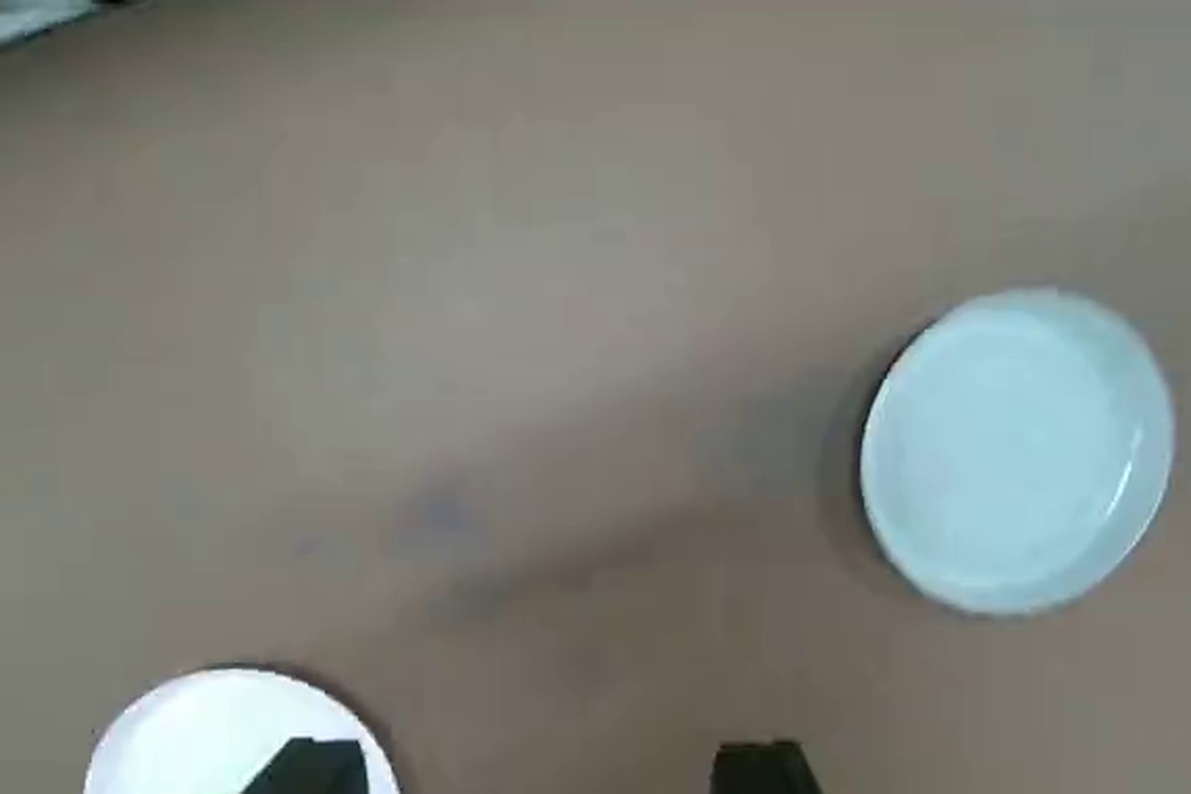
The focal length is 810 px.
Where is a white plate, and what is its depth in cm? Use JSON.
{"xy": [1019, 432], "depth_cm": 47.2}
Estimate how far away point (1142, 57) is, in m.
0.451
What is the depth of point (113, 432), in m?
0.453
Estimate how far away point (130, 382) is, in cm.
45.0
